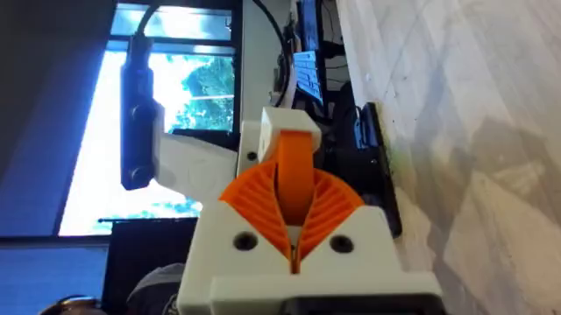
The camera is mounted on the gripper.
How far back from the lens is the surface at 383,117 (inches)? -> 17.7
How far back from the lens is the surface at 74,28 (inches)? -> 112.7
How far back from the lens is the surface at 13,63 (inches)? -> 99.4
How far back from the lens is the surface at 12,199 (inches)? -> 81.7
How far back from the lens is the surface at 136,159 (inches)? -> 12.0
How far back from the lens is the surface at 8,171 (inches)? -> 84.5
